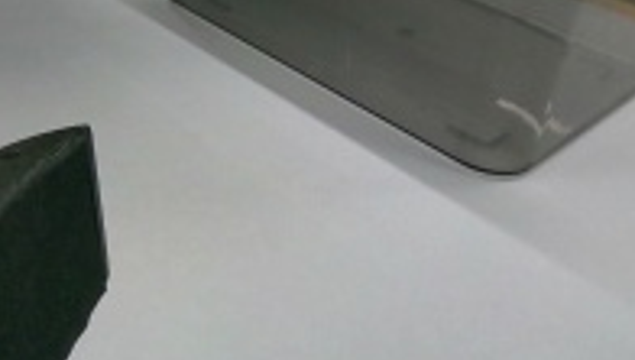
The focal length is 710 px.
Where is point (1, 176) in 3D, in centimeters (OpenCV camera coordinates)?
(-3.4, -0.1, 7.9)

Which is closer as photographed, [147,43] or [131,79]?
[131,79]

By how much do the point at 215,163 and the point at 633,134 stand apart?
0.188 metres

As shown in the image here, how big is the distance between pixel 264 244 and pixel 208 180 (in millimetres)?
38

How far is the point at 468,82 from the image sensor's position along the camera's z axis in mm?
257

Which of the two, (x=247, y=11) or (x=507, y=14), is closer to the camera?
(x=507, y=14)

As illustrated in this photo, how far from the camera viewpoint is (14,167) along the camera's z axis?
81 mm

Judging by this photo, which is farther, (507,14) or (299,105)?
(299,105)

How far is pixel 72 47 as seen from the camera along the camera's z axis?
32.2 centimetres

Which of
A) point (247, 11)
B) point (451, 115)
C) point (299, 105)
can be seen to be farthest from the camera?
point (247, 11)

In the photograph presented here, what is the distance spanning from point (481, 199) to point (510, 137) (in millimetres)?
26

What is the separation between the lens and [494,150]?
0.868ft

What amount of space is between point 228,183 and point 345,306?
0.068 m

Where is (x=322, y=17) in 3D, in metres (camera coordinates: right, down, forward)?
(0.002, -0.070, 0.298)

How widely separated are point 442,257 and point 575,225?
0.057m

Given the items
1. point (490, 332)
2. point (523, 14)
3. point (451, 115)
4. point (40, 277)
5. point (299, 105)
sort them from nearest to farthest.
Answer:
point (40, 277), point (490, 332), point (523, 14), point (451, 115), point (299, 105)

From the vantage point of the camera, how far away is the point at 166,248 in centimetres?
22.2

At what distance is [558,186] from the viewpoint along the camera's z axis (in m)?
0.270

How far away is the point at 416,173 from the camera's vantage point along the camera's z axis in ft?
0.878

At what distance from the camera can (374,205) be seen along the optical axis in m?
0.249

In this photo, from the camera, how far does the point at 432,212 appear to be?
24.8 cm

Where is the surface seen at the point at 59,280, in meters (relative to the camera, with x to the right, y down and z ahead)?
(-0.029, 0.011, 0.084)

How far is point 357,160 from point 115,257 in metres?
0.097
